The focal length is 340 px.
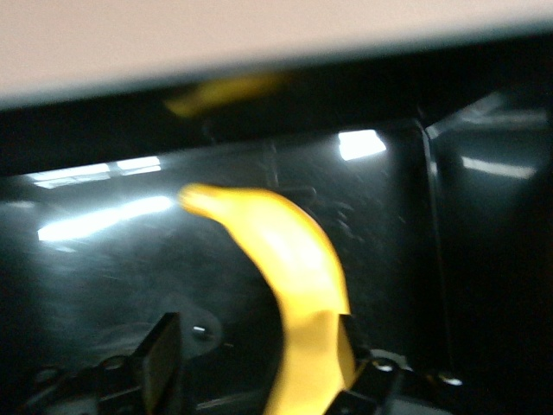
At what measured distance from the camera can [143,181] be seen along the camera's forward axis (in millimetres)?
195

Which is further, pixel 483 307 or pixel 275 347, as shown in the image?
pixel 275 347

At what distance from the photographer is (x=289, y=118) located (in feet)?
0.56

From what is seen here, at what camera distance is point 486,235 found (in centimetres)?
16.7

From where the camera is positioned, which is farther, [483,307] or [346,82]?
[483,307]

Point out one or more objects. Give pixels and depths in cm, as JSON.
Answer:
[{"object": "banana", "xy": [294, 268], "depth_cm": 16.0}]

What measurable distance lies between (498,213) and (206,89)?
0.468 ft

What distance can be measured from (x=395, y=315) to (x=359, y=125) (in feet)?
0.38

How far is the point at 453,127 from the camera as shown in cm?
18.0

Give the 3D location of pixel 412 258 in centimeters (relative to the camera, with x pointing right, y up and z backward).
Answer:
(8.0, -2.8, -19.9)

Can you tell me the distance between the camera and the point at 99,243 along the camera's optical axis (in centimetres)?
19.7

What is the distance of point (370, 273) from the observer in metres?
0.20

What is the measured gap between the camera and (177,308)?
0.655 feet

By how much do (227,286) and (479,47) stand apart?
6.56 inches

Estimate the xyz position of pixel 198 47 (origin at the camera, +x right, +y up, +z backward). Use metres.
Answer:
(-0.032, 0.065, -0.132)

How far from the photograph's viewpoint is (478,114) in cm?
16.2

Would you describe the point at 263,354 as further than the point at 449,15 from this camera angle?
Yes

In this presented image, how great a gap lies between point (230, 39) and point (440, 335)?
0.650ft
